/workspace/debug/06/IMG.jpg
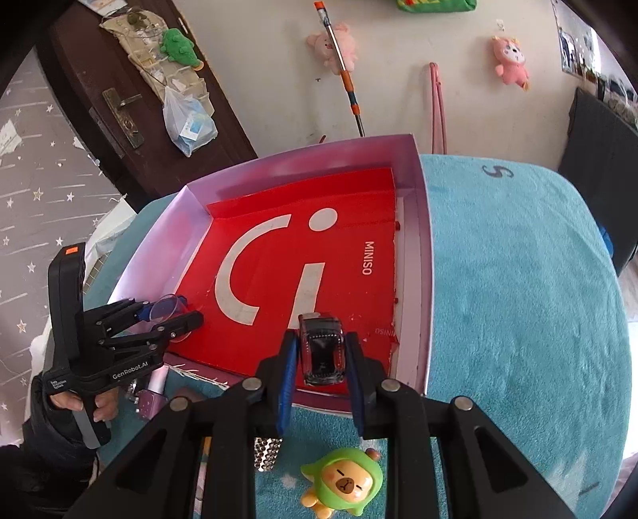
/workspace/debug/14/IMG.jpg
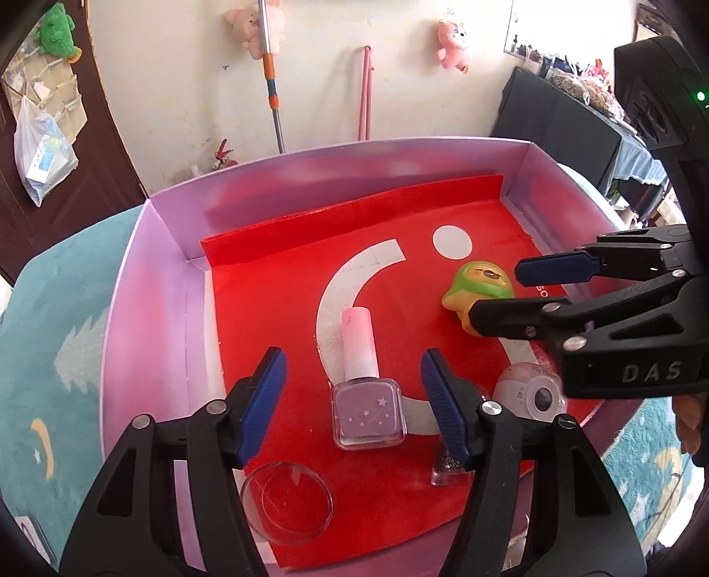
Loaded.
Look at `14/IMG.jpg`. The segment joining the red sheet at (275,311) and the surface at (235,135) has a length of 108.1 cm.
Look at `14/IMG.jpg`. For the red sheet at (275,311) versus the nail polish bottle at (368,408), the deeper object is the red sheet.
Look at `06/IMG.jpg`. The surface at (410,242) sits 19.9 cm from the camera.
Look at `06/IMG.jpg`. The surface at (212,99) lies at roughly 91.4 cm from the camera.
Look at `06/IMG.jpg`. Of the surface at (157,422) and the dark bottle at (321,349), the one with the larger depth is the dark bottle at (321,349).
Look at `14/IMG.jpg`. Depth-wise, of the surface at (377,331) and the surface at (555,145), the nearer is the surface at (377,331).
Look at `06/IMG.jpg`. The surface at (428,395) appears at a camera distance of 13.2 cm.
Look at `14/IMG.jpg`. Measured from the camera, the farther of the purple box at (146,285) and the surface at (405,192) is the surface at (405,192).
